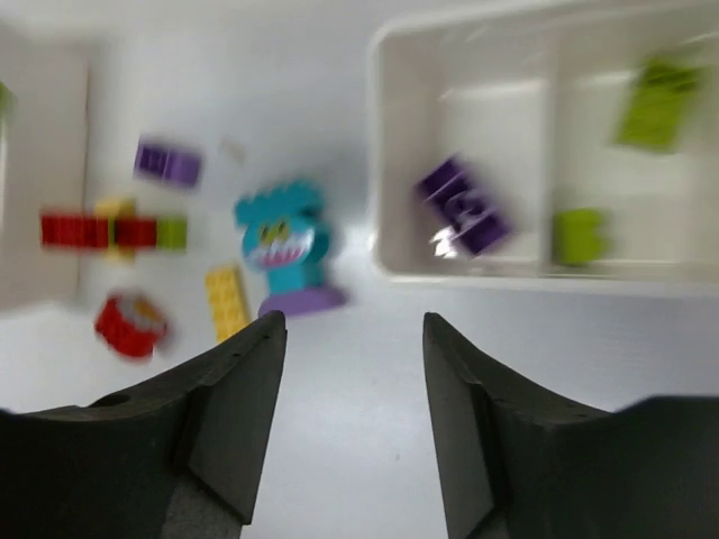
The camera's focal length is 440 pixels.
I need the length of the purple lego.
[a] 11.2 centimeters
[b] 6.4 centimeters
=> [b] 6.4 centimeters
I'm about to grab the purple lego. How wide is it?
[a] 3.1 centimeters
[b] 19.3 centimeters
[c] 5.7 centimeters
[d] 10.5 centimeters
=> [a] 3.1 centimeters
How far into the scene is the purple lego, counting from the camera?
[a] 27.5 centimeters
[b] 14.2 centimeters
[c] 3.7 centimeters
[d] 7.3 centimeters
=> [a] 27.5 centimeters
